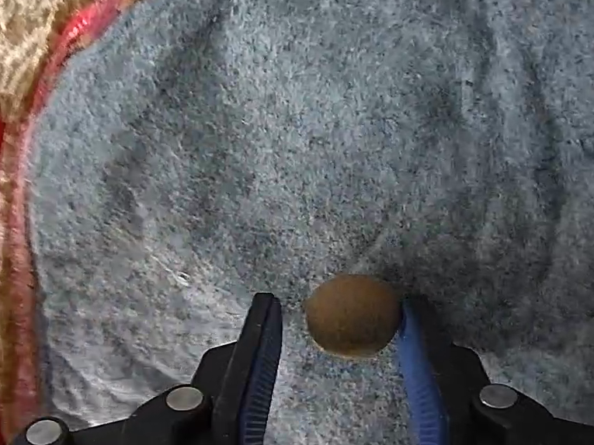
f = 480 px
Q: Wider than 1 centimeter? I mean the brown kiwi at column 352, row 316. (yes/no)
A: Yes
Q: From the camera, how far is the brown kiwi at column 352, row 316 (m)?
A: 0.107 meters
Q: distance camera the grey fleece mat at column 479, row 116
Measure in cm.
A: 10.7 centimeters
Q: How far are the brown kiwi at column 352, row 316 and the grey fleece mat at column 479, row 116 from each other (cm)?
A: 5.5 centimeters
